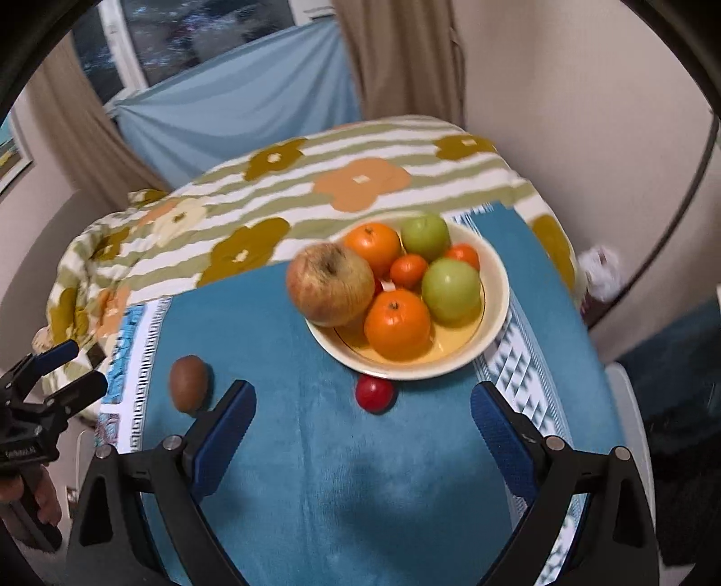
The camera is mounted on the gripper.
After the red fruit at x=375, y=395 and the kiwi trade places, the red fruit at x=375, y=395 ends up on which side of where it started in the image, right or left?
A. left B. right
A
If I poke the bowl at x=496, y=316 on its left side, will it slide toward the centre of the photo?
A. yes B. no
B
If the kiwi had been mistakenly moved to exactly where the red fruit at x=375, y=395 is, which way would it need to go back in the image, right or left?
A. left B. right
A
